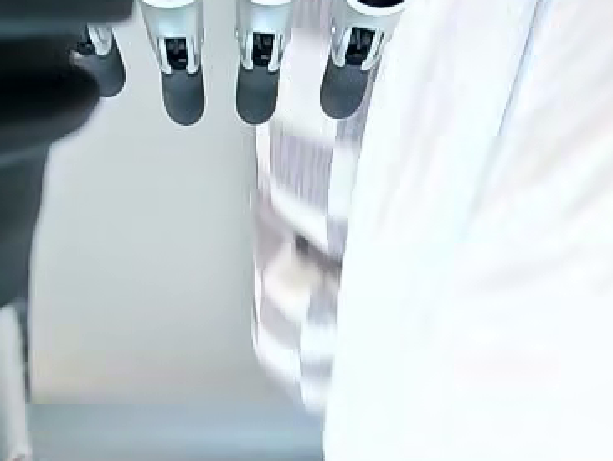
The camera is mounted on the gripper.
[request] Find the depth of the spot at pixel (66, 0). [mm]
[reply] 53
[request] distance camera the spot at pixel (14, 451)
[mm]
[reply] 79
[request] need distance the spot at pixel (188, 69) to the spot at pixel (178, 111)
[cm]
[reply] 2.4
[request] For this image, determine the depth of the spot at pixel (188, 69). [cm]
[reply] 16.3
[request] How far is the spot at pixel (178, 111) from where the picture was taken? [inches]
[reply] 7.2
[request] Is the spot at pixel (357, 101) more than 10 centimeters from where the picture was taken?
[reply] yes
